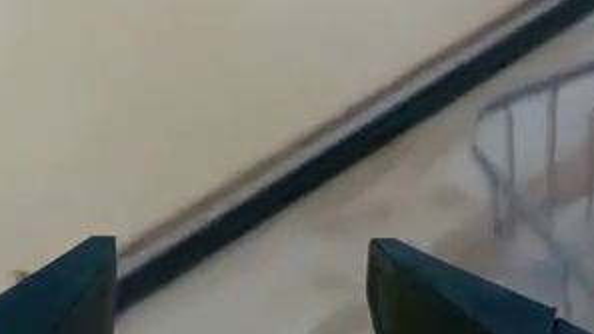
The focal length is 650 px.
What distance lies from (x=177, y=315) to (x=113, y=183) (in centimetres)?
17.5

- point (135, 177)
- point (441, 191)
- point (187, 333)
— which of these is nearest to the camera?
point (187, 333)

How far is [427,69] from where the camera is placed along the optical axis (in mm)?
647

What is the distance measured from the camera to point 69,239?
0.555 m

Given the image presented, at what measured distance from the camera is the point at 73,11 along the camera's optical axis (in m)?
0.834

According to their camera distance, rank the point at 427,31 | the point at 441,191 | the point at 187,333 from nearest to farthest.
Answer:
the point at 187,333 → the point at 441,191 → the point at 427,31

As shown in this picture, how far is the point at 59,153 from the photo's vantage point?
0.637 meters

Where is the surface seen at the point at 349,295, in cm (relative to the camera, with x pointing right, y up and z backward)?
(3.4, -9.0, -47.2)

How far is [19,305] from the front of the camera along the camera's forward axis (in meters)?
0.074

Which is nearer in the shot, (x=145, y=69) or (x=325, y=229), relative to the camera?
(x=325, y=229)

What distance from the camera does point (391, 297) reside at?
9.9 cm

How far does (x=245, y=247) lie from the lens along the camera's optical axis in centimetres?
51.1

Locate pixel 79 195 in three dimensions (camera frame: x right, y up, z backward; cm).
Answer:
(-20.7, -2.7, -59.1)

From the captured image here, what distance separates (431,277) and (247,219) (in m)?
0.431

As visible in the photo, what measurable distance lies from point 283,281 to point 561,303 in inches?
7.17

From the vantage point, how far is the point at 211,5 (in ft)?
2.571

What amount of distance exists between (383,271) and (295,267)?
0.397m

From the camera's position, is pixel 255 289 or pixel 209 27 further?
pixel 209 27

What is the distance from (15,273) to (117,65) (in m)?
0.289

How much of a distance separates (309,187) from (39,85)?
14.95 inches

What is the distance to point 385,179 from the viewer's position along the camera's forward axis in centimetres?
54.1

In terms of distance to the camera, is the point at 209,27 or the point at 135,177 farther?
the point at 209,27

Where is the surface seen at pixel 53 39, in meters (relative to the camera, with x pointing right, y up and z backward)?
(-0.314, 0.165, -0.792)
